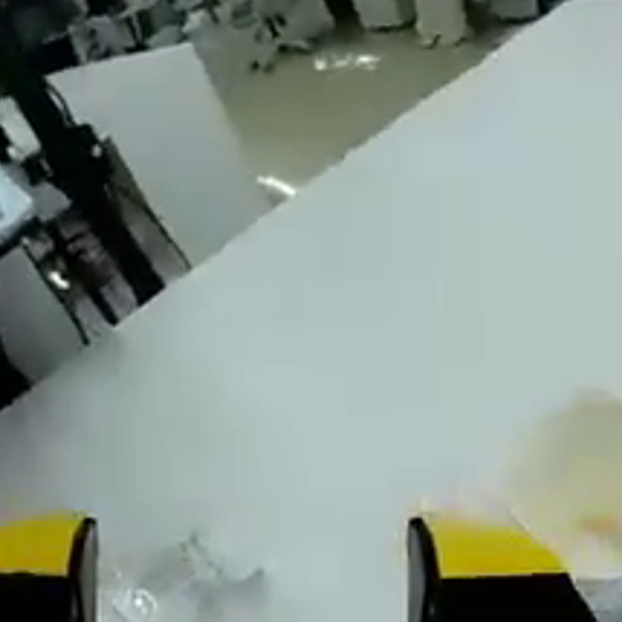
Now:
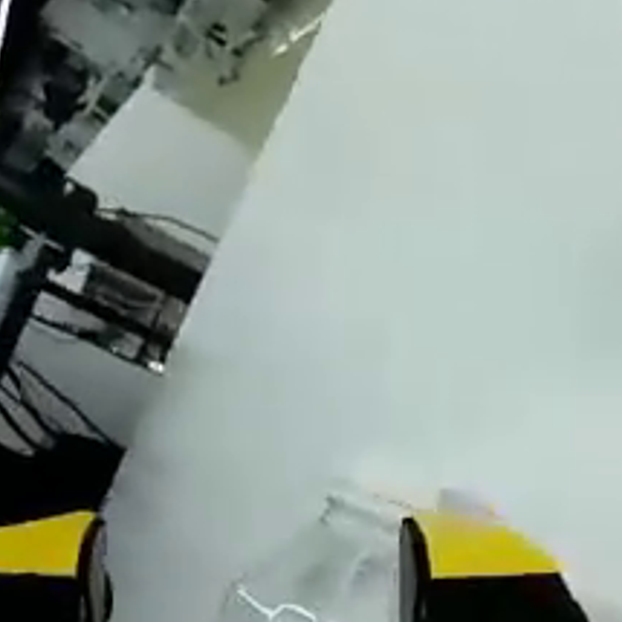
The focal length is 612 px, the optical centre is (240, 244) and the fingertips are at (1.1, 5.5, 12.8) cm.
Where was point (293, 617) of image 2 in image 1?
[140, 601]
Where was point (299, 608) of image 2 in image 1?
[145, 595]
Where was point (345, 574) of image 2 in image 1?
[180, 588]
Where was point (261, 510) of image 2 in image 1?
[125, 504]
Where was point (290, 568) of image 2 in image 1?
[140, 565]
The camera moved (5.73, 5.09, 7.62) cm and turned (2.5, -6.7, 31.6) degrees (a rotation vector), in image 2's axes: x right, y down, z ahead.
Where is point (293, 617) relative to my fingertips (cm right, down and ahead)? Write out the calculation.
Match in image 1: (140, 601)
Lens distortion: too large to triangulate
Depth by eye ~ 14.3 cm
Right of the camera ~ 1.4 cm
Down from the camera ~ 10.1 cm
Offset = (right, down, depth) - fingertips = (1.4, 10.1, 14.3) - (1.1, 5.5, 12.8) = (0.3, 4.6, 1.5) cm
Is that point where the fingertips would close? no
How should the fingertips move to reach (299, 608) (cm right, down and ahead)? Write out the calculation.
Match in image 1: (145, 595)
Lens distortion: too large to triangulate
Depth by eye ~ 14.5 cm
Right of the camera ~ 1.6 cm
Down from the camera ~ 10.0 cm
Offset = (right, down, depth) - fingertips = (1.6, 10.0, 14.5) - (1.1, 5.5, 12.8) = (0.5, 4.5, 1.7) cm
Is that point where the fingertips would close? no
